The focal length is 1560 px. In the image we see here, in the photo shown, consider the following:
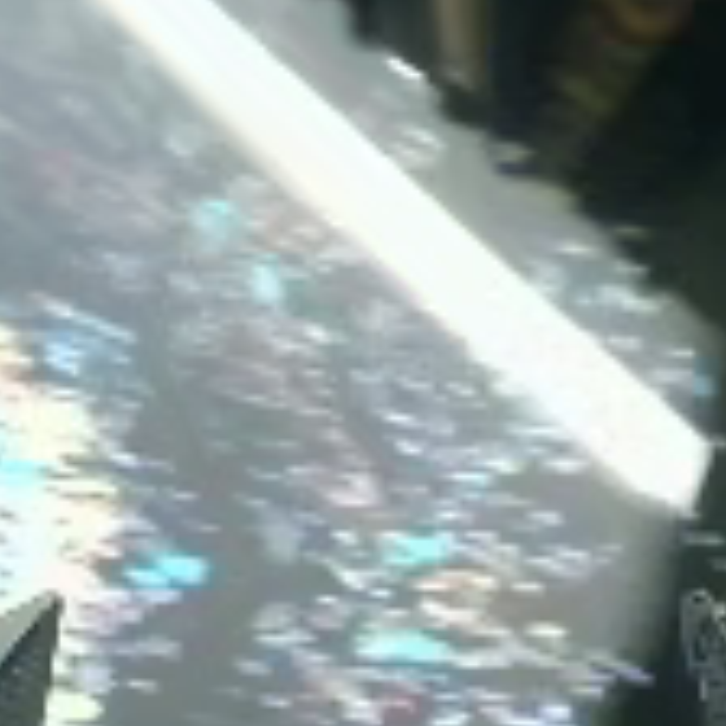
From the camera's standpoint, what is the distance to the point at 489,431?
0.695 m

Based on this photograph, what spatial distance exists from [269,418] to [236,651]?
11.2 centimetres

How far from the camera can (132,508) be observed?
0.637m

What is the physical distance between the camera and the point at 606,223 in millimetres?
782

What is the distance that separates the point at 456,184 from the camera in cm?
77.8

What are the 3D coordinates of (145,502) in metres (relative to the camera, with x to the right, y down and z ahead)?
(-0.089, 0.057, 0.640)

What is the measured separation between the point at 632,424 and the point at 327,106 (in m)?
0.226

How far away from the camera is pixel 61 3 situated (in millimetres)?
796

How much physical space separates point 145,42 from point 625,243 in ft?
0.861

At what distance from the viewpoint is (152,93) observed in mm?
772

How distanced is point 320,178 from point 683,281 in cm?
18.5

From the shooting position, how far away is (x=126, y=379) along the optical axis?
2.206 feet

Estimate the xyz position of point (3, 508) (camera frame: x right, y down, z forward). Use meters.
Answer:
(-0.145, 0.059, 0.625)

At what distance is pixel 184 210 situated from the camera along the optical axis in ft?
2.408

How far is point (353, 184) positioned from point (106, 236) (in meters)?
0.127

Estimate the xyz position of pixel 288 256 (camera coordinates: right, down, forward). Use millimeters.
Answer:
(-35, -50, 730)

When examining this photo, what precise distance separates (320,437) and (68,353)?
116 mm

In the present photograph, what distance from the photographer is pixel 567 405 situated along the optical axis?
28.01 inches
